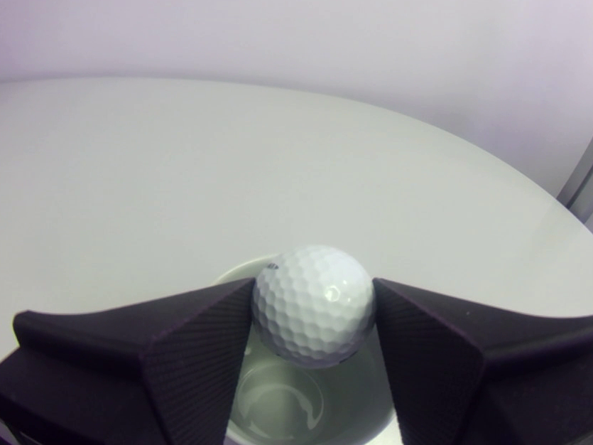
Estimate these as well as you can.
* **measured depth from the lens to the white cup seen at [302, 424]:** 0.163 m
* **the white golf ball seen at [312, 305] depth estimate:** 0.117 m
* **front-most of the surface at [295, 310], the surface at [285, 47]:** the surface at [295, 310]
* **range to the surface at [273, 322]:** 0.121 m
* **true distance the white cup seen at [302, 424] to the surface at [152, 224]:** 0.199 m
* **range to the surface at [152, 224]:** 0.264 m
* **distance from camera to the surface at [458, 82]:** 0.495 m
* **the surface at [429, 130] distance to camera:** 0.478 m
